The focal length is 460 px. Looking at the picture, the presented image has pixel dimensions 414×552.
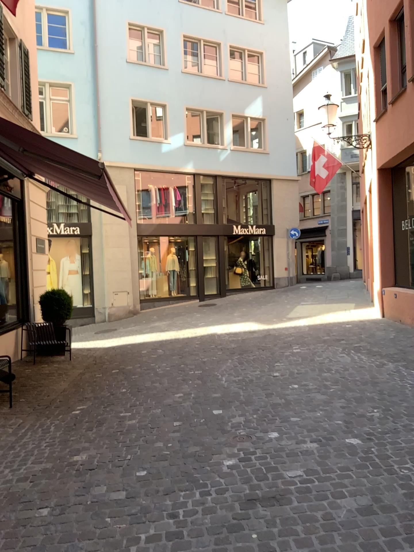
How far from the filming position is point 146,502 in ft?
8.87

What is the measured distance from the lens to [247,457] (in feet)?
10.5

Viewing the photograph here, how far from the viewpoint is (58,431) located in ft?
13.7

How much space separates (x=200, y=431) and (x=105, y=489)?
1081 mm

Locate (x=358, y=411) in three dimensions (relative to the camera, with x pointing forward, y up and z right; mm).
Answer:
(3936, -1173, 1281)

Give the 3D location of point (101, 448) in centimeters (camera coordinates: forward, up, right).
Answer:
(366, -138, -85)

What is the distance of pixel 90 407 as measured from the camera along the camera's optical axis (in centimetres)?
485

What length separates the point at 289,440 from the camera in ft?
11.3

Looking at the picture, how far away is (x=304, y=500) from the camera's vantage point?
2564 millimetres

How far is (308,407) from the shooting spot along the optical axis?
4164 mm

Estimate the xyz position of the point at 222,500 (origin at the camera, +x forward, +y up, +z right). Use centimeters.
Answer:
(264, -129, 8)

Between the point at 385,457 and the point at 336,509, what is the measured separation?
0.77 metres

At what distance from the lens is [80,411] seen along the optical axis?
473 centimetres

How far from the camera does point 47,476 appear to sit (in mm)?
3217
